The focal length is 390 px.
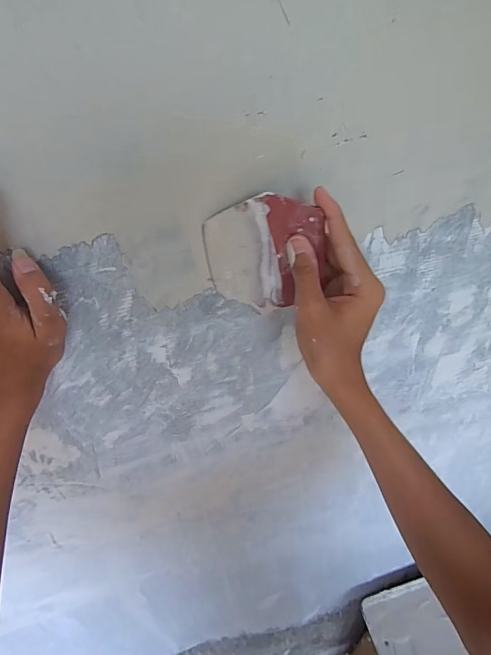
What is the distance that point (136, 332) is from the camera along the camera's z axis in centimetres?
34.2

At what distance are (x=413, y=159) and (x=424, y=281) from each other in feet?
0.43

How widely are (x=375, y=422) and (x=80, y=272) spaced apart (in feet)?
0.85

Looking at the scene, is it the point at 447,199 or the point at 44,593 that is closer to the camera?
the point at 447,199

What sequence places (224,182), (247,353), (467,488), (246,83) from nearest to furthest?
(246,83), (224,182), (247,353), (467,488)

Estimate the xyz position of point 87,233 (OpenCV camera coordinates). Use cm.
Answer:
(-11.5, -7.0, 28.4)

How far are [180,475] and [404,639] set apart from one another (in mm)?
685

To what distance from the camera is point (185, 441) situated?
0.44 meters

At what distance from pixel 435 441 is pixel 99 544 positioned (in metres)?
0.49

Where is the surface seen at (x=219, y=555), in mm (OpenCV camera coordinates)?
(-40, 365, 637)

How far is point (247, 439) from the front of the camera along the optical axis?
469mm

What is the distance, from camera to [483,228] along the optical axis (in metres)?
0.37

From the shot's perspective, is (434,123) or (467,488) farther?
(467,488)

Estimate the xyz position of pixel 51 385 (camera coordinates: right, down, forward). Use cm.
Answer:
(-17.3, 5.1, 35.4)

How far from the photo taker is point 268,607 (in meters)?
0.80

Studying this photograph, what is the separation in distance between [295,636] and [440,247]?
3.400ft

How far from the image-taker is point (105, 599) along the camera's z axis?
24.31 inches

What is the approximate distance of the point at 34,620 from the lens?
1.957ft

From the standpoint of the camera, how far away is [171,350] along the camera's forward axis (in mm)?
363

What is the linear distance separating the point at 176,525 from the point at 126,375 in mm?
283

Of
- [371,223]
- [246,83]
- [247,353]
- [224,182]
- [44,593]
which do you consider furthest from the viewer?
[44,593]

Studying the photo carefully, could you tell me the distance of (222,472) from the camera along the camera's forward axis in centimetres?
49.6

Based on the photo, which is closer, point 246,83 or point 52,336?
point 246,83
